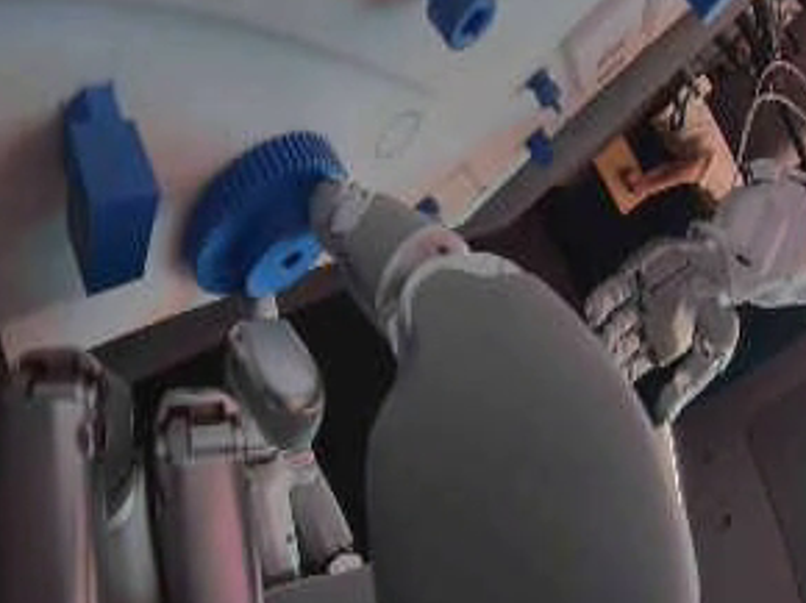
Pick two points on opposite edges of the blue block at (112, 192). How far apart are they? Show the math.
True span ≈ 3.3 cm
Opposite edges: (104, 84), (120, 283)
Span in the image = √((120 - 104)² + (283 - 84)²) = 200 px
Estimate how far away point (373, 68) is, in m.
0.103
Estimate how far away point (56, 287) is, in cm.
9.2
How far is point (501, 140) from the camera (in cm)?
25.1
